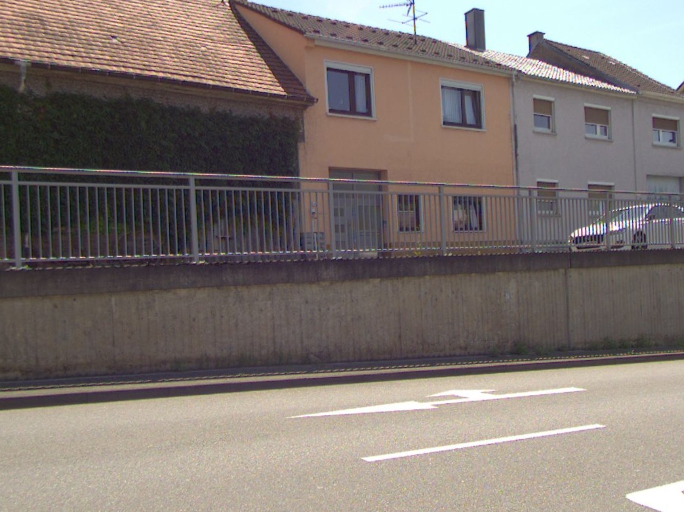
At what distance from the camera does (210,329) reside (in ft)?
31.4

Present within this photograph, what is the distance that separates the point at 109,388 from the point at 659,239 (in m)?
15.4

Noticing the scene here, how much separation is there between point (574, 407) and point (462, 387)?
1604mm

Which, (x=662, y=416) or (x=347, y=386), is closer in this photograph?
(x=662, y=416)

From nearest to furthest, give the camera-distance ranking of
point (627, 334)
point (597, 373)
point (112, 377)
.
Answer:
point (112, 377) < point (597, 373) < point (627, 334)

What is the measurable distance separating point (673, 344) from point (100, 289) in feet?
40.5

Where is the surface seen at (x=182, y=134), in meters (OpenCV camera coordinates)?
(-4.09, -2.98, 16.41)

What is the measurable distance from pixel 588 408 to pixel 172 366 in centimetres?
557

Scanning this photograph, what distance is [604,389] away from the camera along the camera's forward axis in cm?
906

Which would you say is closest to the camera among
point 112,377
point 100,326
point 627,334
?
point 112,377

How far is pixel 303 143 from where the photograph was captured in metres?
18.7

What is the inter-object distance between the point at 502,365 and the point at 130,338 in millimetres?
6279

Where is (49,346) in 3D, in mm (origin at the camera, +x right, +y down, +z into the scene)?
(-3900, 1151, 8362)

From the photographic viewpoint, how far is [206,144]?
16747mm

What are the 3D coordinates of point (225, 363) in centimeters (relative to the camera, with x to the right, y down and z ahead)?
(-176, 155, 960)

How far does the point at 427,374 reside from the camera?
10.1 meters

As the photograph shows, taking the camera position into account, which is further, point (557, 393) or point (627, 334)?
point (627, 334)

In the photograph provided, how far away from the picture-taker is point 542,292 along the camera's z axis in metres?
13.6

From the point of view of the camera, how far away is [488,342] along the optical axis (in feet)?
41.3

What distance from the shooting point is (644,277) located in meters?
15.6

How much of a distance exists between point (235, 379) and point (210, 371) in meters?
0.50

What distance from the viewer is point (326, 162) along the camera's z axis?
63.2 feet

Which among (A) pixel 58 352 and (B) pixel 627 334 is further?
(B) pixel 627 334
